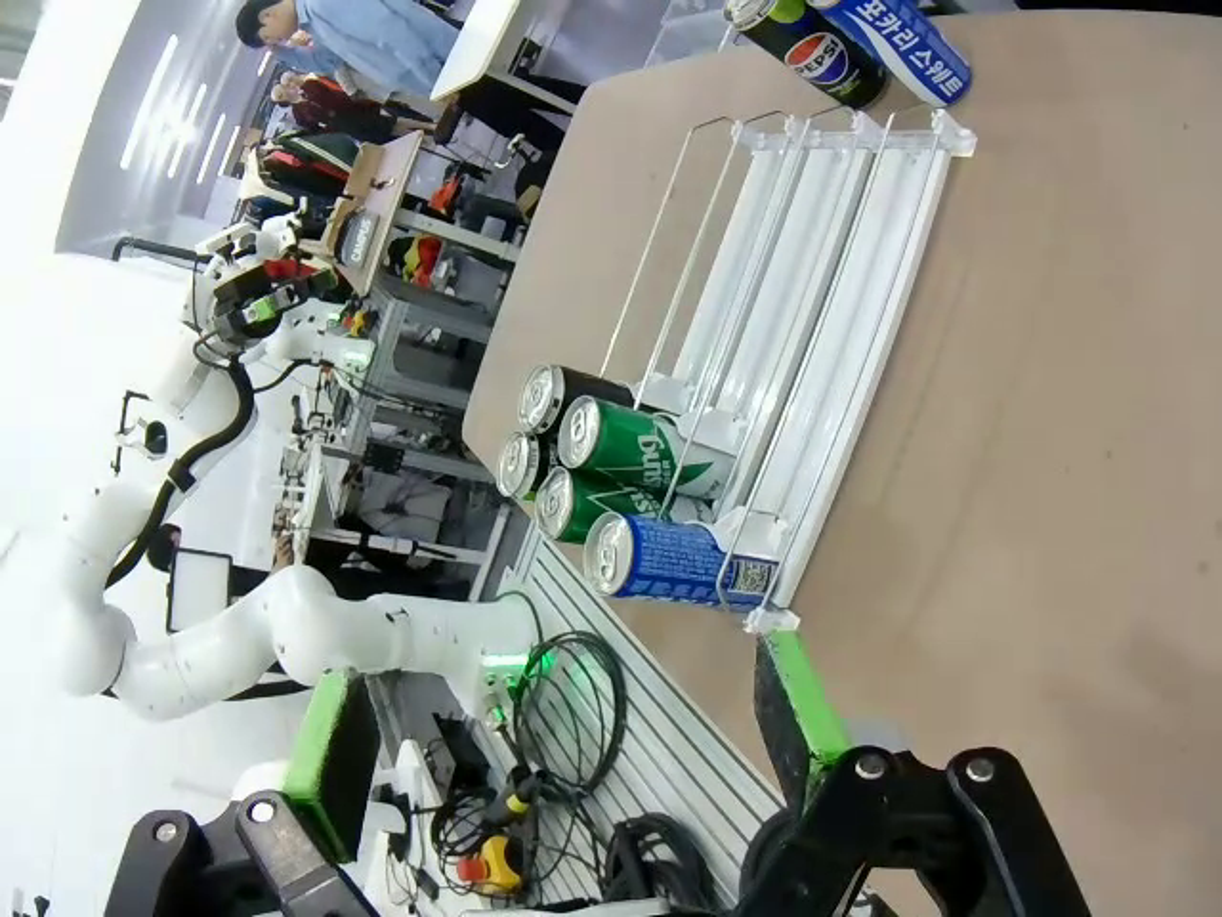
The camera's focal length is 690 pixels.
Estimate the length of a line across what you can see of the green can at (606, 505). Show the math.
Real span ≈ 13.8 cm
Edges: (535, 505), (709, 505)
Span in the image = 709 - 535 = 174 px
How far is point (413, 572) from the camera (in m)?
3.174
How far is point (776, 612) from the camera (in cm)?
46.8
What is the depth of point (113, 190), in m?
3.483
